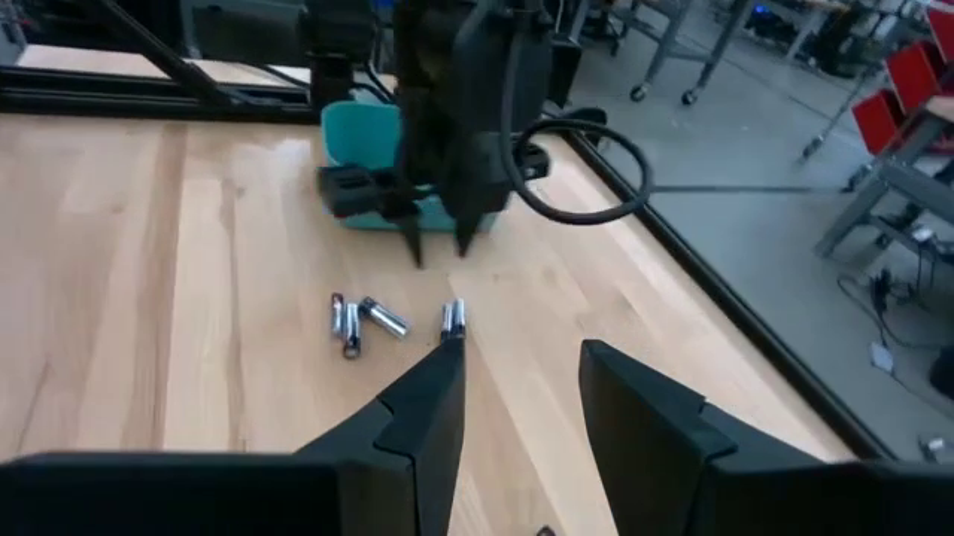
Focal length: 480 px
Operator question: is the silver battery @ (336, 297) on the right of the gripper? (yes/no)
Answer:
no
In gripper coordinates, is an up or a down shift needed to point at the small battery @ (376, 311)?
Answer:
Go down.
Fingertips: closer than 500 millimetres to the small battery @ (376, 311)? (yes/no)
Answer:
yes
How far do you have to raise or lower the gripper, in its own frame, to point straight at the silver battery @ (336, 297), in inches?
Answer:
Shift 4.4 inches down.
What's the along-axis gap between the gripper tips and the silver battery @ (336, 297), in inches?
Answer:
11.2 inches more.
